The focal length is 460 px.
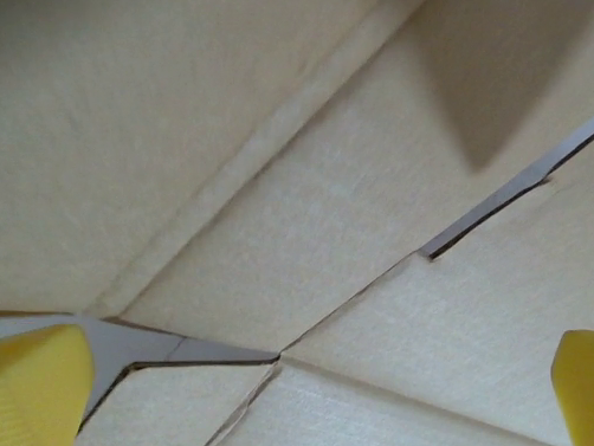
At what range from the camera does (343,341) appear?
140 mm

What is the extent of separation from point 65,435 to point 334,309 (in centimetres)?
6.9

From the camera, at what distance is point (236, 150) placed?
3.57 inches

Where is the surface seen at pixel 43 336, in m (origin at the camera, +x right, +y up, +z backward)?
(-0.046, -0.021, -0.087)

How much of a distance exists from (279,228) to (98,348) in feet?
0.184

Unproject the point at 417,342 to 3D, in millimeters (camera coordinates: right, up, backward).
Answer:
(39, -38, -148)

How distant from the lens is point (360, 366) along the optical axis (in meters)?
0.151

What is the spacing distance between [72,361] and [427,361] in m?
0.112

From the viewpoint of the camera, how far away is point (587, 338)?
8.1cm

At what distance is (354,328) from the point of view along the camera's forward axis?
5.41 inches

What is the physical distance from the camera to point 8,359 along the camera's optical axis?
0.079 meters

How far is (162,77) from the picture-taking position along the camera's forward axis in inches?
3.09

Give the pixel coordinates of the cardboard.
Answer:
(295, 165)

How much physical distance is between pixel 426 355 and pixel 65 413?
0.357ft

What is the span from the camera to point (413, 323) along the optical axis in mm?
141
